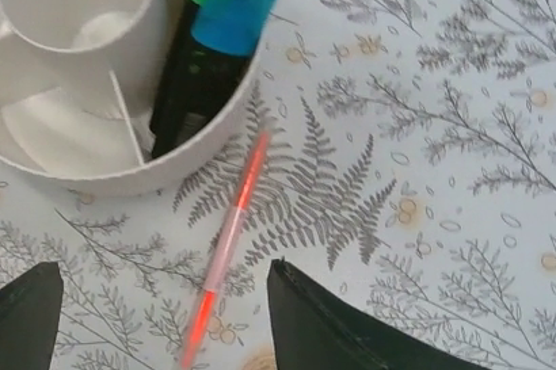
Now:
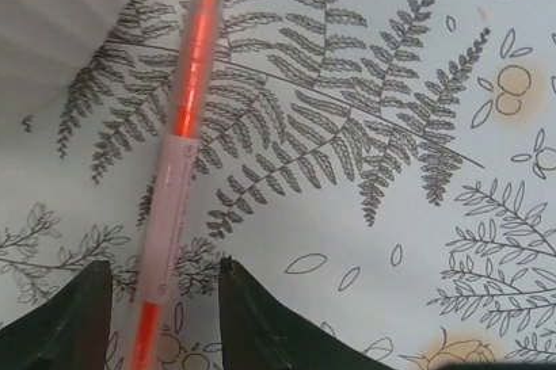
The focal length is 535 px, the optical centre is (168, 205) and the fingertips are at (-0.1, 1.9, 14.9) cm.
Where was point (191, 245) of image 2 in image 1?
[235, 267]
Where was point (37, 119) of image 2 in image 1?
[165, 190]
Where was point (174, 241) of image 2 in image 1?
[228, 261]
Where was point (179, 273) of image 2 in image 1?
[226, 281]
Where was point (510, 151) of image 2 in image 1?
[404, 241]
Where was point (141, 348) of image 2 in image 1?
[200, 320]
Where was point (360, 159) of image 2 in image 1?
[328, 234]
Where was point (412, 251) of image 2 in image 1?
[352, 287]
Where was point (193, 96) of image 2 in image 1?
[248, 189]
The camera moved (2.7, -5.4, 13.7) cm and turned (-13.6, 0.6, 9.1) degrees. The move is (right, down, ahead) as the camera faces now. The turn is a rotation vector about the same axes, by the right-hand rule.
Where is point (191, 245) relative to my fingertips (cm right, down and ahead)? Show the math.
Same point in image 1: (235, 267)
Lens distortion: small
With the camera's turn undone = (235, 267) rotated by (13.6, -0.6, -9.1) degrees = (228, 129)
Parallax in y = 129 - 245 = -116 px
Pixels from centre = 129 - 205 = -76 px
Depth = (focal length × move down - pixels from centre × move ahead) / parallax = (535 × (-5.4) - (-76) × 13.7) / (-116) = (-2889 - (-1041.2)) / (-116) = -1847.8 / (-116) = 15.9 cm
Right of the camera = (x - centre x) × depth / focal length = (191 - 168) × 15.9 / 535 = 0.7 cm
Down from the camera = (y - centre y) × depth / focal length = (245 - 205) × 15.9 / 535 = 1.2 cm
From the fingertips = (right, down, depth) - fingertips = (0.7, 1.2, 15.9) - (-0.1, 1.9, 14.9) = (0.8, -0.7, 1.0) cm
Between the fingers? maybe
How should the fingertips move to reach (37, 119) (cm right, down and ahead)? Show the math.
Same point in image 1: (165, 190)
Lens distortion: small
With the camera's turn undone = (165, 190) rotated by (13.6, -0.6, -9.1) degrees = (146, 61)
Parallax in x = 146 - 37 = 109 px
Pixels from centre = 146 - 168 = -22 px
Depth = (focal length × move right - pixels from centre × move ahead) / parallax = (535 × 2.7 - (-22) × 13.7) / 109 = (1444.5 - (-301.4)) / 109 = 1745.9 / 109 = 16.0 cm
Right of the camera = (x - centre x) × depth / focal length = (37 - 168) × 16.0 / 535 = -3.9 cm
Down from the camera = (y - centre y) × depth / focal length = (119 - 205) × 16.0 / 535 = -2.6 cm
From the fingertips = (right, down, depth) - fingertips = (-3.9, -2.6, 16.0) - (-0.1, 1.9, 14.9) = (-3.8, -4.5, 1.1) cm
Between the fingers? no
